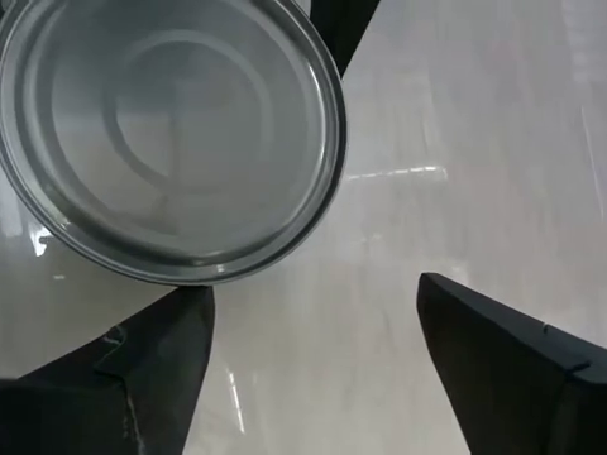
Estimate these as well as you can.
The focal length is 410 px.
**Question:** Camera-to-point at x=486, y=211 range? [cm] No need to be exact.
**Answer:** Roughly 19 centimetres.

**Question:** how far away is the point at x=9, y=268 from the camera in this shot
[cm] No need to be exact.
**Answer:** Roughly 11 centimetres.

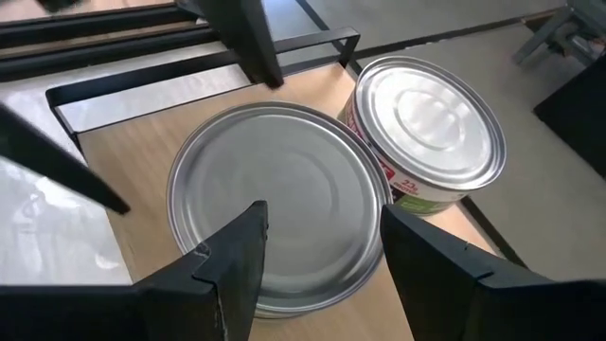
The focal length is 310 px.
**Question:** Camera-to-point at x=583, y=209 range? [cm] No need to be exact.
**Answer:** Roughly 159 centimetres.

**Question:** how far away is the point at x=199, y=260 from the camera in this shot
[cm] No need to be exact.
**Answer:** Roughly 7 centimetres.

